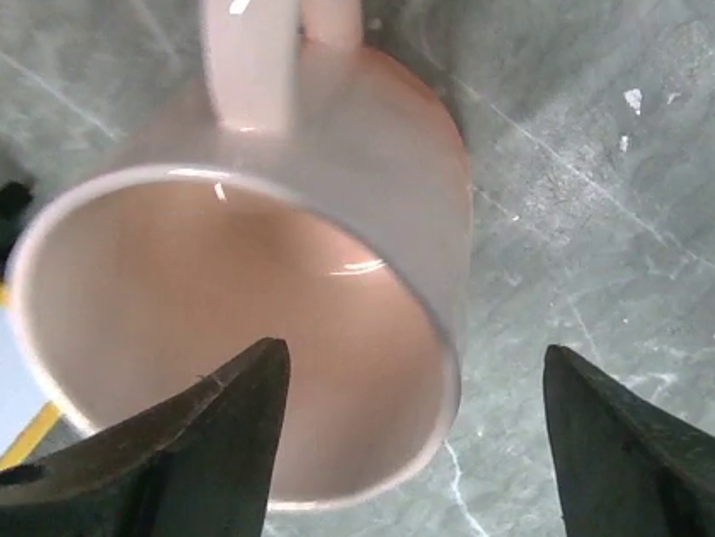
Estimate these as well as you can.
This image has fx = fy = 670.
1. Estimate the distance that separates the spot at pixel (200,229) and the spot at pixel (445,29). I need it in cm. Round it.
About 9 centimeters
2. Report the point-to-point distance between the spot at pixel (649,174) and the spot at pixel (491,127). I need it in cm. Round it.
About 5 centimeters
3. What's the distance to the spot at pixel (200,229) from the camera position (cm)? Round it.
About 19 centimeters
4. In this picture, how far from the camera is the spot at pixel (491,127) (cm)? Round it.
About 19 centimeters
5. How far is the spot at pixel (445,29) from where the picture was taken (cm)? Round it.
About 17 centimeters
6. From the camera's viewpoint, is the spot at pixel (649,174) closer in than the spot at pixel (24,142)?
Yes
